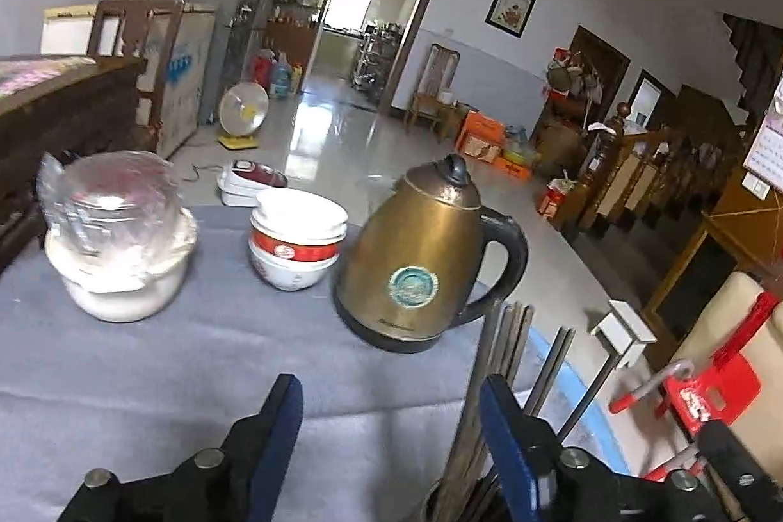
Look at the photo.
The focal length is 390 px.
1. Is the brass kettle narrow enough to fit between gripper fingers opened all the way to 20 in?
(1) No (2) Yes
(2)
2. For the brass kettle, the stationary target, which direction must the plastic-covered jar be moved horizontally in the image?
(1) right (2) left
(1)
